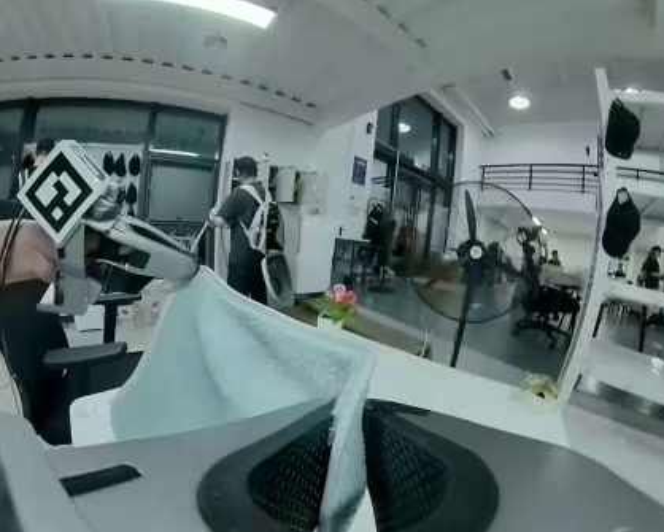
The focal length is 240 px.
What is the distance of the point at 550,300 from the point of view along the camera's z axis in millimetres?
1807

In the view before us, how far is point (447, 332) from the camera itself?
2056 mm

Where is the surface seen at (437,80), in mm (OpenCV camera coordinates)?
(944, -1772, 1833)

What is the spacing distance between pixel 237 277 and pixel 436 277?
1571mm

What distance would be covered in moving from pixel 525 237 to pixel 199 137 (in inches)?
143.43

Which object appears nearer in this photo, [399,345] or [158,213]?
[399,345]

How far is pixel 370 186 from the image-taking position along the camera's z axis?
14.130 feet

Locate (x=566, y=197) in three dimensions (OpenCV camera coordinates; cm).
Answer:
(585.7, -186.7, 439.3)

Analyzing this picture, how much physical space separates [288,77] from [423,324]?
319.7cm

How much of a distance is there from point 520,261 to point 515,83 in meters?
5.93

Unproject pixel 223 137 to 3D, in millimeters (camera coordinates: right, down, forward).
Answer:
(-1483, -1739, 2960)

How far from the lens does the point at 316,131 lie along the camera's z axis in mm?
3389

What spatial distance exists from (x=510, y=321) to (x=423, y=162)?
4397 mm

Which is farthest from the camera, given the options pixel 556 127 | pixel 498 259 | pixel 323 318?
pixel 556 127

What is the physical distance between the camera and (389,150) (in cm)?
461.8

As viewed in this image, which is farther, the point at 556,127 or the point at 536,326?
the point at 556,127

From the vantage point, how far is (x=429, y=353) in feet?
6.29

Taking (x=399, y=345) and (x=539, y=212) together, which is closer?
(x=399, y=345)

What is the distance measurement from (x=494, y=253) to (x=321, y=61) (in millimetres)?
2536

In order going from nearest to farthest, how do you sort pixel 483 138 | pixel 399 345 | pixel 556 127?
pixel 399 345 → pixel 556 127 → pixel 483 138

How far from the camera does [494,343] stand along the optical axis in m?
1.78

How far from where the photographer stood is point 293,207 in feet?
9.68

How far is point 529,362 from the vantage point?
4.656 ft
